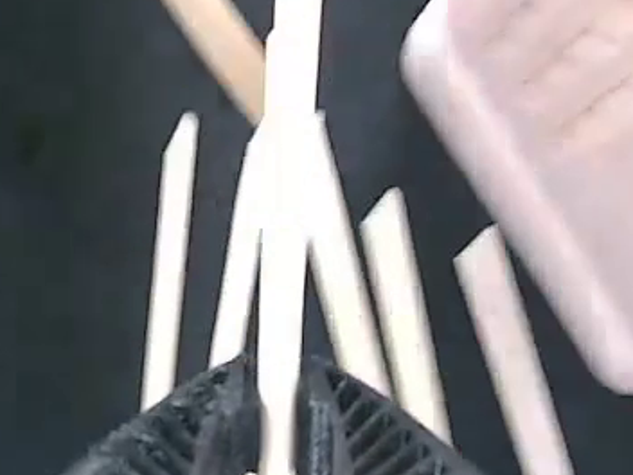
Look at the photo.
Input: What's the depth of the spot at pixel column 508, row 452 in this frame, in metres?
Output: About 0.250 m.
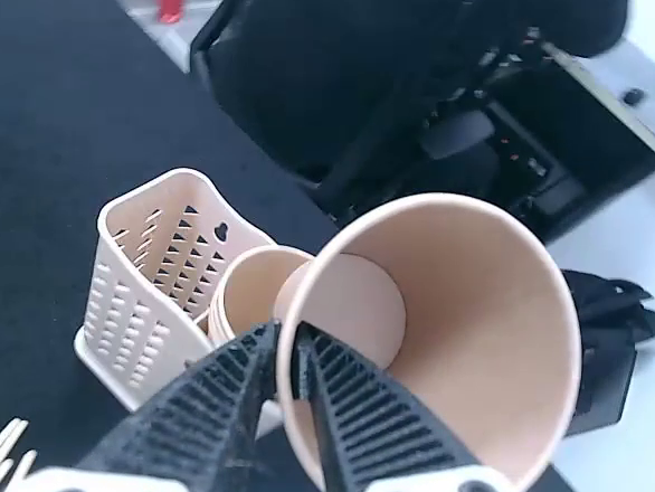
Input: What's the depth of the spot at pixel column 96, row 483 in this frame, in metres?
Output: About 0.073 m.
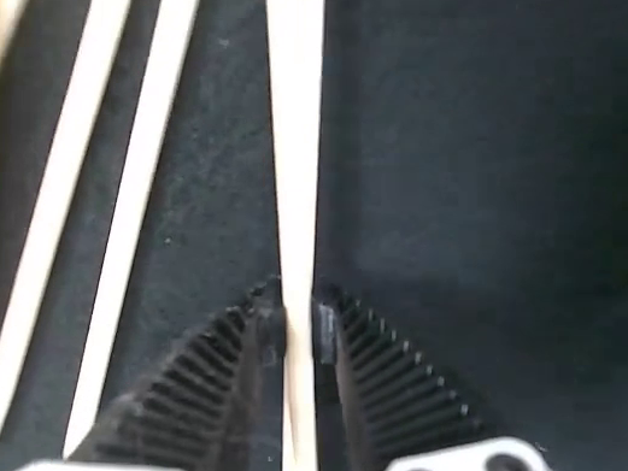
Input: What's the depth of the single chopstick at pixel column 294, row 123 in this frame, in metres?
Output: About 0.120 m.
